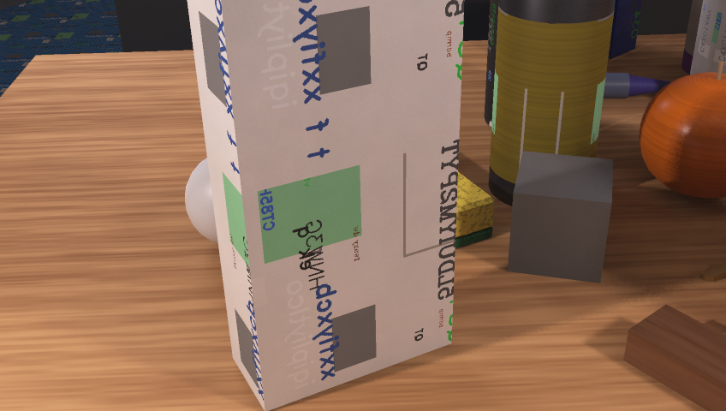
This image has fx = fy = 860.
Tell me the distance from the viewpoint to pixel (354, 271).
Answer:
33.7 cm
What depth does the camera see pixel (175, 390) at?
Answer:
36.1 cm
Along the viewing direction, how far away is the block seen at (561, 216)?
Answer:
40.8 cm
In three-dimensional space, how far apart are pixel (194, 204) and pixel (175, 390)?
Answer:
10.6 cm
